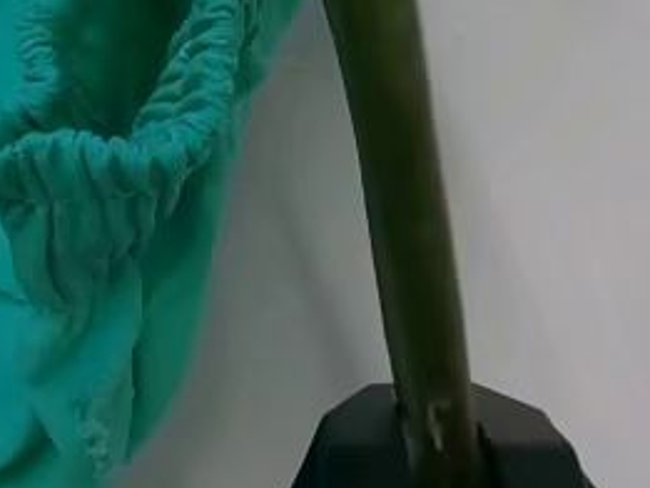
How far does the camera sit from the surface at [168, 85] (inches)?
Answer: 3.9 inches
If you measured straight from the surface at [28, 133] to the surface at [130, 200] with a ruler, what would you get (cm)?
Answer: 1.2 centimeters
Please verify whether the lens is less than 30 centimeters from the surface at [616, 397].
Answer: yes
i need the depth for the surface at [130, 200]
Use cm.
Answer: 9.4 centimeters
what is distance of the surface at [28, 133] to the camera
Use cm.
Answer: 9.5 centimeters
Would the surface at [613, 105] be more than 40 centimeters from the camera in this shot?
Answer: no
